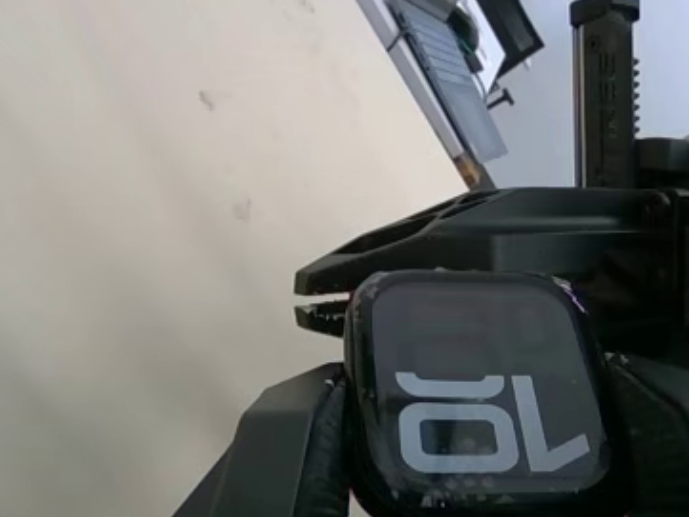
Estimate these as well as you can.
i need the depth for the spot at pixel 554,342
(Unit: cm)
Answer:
9.6 cm
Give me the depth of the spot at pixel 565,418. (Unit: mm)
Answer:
86 mm
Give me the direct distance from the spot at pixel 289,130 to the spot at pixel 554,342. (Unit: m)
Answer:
0.305 m
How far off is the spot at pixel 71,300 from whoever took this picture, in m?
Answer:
0.213 m
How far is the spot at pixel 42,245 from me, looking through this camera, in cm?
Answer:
21.4 cm
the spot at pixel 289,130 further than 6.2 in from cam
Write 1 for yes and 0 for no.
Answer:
1
